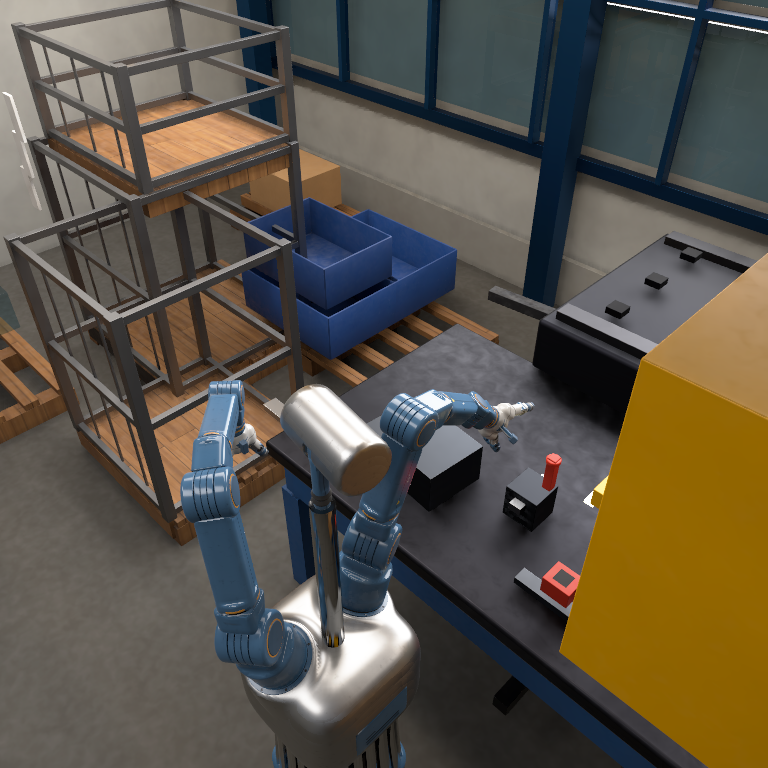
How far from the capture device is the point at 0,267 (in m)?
5.345

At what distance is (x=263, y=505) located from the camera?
140.68 inches

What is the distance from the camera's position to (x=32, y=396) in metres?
3.967

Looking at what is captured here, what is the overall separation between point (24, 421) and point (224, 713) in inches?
81.66

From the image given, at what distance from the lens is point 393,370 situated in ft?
9.932

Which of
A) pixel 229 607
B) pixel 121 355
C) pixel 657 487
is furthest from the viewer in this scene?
pixel 121 355

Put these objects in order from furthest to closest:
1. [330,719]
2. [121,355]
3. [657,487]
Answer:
[121,355]
[330,719]
[657,487]

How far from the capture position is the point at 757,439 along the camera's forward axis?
532mm

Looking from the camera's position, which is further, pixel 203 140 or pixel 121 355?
pixel 203 140

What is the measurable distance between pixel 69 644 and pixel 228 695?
2.375 feet

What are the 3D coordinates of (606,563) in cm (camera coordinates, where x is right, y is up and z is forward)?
(21.8, -17.6, 71.4)

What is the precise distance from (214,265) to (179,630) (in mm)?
2684

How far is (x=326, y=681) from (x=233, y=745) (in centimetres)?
136.2

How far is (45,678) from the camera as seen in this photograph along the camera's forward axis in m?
2.882

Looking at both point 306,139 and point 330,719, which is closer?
point 330,719

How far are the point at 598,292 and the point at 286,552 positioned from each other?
180.6 cm

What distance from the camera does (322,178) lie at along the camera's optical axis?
17.562ft

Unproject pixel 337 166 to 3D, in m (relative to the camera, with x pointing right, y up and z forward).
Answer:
(-0.346, 1.619, 5.419)

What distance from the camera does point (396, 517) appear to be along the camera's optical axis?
1.624 meters

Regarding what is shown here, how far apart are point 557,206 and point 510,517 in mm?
2529

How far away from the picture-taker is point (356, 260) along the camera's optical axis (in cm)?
384.8

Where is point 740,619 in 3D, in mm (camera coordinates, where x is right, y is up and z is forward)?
(305, -202, 623)
